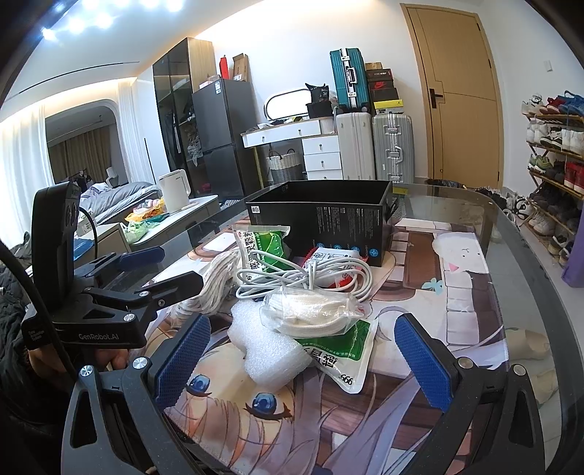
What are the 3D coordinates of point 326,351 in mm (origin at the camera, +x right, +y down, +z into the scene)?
(16, 66, 141)

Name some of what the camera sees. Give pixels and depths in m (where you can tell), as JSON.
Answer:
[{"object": "coiled white cable", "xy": [310, 278]}, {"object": "glass table", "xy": [511, 238]}, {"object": "open black box", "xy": [329, 219], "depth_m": 0.247}, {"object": "anime-print mat", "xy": [456, 292], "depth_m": 0.186}, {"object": "green-and-white packet", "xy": [263, 249], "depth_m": 0.246}]

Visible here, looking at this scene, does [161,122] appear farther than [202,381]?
Yes

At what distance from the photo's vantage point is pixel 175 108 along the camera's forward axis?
2.12 m

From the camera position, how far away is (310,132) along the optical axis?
1816mm

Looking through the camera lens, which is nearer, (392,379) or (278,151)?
(392,379)

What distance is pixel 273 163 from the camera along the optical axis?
6.912 ft

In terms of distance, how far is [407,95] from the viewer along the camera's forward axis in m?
1.65

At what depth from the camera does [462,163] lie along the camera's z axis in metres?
1.78

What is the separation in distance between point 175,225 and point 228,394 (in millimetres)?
1001

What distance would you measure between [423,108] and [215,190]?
8.247ft

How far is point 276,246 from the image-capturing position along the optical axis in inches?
9.67

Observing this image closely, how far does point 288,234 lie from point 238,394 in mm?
196

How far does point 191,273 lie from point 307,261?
0.401 ft

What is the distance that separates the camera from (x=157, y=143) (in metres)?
2.48

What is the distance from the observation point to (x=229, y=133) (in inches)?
79.78

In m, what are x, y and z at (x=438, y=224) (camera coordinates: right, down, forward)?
(0.225, -0.048, 0.323)

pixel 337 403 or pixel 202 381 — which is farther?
pixel 202 381
